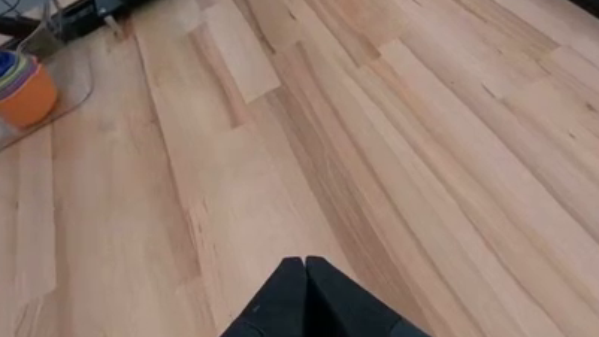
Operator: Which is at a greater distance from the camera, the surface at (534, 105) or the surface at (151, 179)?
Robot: the surface at (151, 179)
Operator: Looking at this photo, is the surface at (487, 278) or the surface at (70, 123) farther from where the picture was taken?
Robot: the surface at (70, 123)
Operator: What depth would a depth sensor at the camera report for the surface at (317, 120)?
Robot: 0.456 m
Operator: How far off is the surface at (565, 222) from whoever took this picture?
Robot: 0.333 m
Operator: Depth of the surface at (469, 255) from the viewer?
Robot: 0.338 m
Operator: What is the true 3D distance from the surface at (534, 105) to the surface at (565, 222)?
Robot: 0.106 m
